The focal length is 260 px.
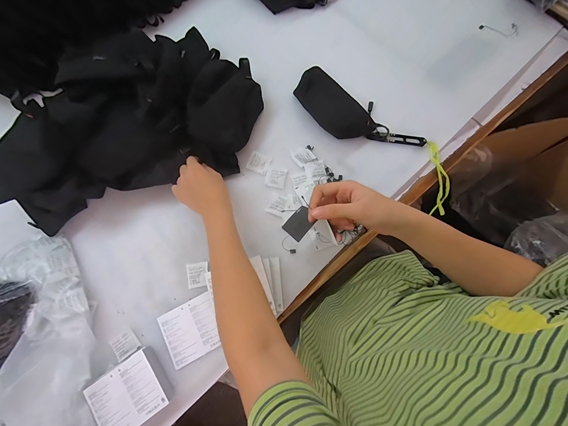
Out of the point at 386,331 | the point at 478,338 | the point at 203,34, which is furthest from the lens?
the point at 203,34

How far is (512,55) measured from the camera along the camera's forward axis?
560mm

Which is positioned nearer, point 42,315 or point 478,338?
point 478,338

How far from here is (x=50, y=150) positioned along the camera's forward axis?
0.385 m

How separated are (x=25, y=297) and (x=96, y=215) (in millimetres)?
164

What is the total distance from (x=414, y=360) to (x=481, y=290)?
0.170 m

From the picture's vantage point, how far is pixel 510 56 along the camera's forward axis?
0.557 m

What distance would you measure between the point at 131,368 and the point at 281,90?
70.0cm

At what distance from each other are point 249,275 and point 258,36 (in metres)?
0.613

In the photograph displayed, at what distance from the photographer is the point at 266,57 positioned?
2.232ft

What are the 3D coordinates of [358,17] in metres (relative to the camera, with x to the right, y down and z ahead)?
(0.180, -0.474, 0.626)

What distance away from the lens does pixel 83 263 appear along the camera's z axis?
1.541ft

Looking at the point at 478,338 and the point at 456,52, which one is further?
the point at 456,52

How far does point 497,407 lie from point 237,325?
22.6cm

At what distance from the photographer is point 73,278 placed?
0.448m

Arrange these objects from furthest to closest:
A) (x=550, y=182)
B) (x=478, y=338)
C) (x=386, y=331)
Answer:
1. (x=550, y=182)
2. (x=386, y=331)
3. (x=478, y=338)

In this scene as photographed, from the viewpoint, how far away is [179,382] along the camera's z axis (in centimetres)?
42.1

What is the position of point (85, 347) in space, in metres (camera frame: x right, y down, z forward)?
(-0.324, 0.220, 0.423)

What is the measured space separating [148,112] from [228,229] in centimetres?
26.6

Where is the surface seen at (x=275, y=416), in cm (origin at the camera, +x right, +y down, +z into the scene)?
(-0.7, 17.1, 21.8)

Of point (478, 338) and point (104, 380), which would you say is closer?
point (478, 338)

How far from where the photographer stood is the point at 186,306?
451mm

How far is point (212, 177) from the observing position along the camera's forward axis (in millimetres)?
442
